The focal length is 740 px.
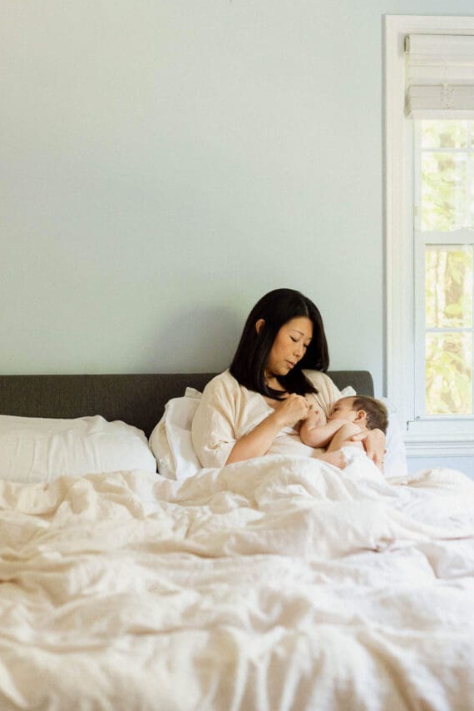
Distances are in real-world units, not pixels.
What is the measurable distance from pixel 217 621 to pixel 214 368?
1984 mm

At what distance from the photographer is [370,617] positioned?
1.20m

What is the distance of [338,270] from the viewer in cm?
317

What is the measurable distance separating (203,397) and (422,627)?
1637 mm

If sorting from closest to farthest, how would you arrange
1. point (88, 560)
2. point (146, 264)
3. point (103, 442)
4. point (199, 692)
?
point (199, 692)
point (88, 560)
point (103, 442)
point (146, 264)

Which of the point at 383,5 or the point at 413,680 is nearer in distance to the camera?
the point at 413,680

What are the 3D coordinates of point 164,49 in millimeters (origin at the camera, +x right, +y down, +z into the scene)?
(-299, -1257, 3090)

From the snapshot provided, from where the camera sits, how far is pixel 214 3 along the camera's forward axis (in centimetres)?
310

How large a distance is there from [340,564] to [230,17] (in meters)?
2.49

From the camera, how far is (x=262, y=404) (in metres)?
2.70

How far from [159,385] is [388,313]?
1026mm

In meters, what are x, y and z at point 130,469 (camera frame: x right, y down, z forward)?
(-0.33, 0.35, 2.26)

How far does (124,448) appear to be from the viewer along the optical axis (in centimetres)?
256

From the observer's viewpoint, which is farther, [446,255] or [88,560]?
[446,255]

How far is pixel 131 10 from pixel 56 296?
1207 mm

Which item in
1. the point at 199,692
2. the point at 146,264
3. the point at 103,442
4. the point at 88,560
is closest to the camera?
the point at 199,692

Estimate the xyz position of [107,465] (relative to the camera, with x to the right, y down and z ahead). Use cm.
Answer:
(-43, 37, 248)

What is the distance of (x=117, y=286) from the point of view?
3086 millimetres

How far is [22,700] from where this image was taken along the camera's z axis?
3.25ft

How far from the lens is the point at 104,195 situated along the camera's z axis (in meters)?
3.08

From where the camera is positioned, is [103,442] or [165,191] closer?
[103,442]

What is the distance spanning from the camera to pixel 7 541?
1.61m

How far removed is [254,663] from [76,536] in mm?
612
